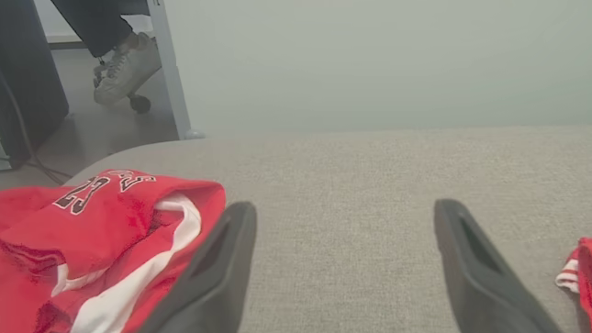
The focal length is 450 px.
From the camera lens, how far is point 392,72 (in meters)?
0.773

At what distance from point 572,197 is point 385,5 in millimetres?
497

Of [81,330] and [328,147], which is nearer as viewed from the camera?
[81,330]

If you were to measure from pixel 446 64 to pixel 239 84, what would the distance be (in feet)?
1.200

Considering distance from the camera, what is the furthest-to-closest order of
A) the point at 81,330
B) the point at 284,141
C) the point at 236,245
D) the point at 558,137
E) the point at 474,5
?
the point at 474,5 > the point at 284,141 > the point at 558,137 > the point at 81,330 > the point at 236,245

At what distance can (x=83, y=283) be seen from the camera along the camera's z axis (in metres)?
0.259

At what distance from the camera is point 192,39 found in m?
0.814

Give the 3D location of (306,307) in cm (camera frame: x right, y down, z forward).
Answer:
(0.6, 8.2, 26.3)

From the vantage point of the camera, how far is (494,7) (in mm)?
696

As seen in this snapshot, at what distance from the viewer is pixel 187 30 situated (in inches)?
31.85

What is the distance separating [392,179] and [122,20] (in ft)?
5.260

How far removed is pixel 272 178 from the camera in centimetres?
41.3

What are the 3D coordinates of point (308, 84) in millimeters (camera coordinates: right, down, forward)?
(24, -145, 813)

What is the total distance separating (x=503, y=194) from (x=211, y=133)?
25.55 inches

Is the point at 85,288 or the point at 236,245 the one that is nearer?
the point at 236,245

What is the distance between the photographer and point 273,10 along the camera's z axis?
76.3 centimetres

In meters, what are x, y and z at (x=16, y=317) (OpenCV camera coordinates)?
(-0.147, 0.080, 0.252)

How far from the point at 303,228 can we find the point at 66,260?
0.488 ft

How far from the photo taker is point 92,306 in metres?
0.239

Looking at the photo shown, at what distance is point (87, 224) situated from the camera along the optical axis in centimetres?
29.2

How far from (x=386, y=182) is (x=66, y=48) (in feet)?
9.678

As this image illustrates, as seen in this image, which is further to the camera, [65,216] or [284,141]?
[284,141]

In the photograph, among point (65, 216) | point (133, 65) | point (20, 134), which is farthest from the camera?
point (133, 65)
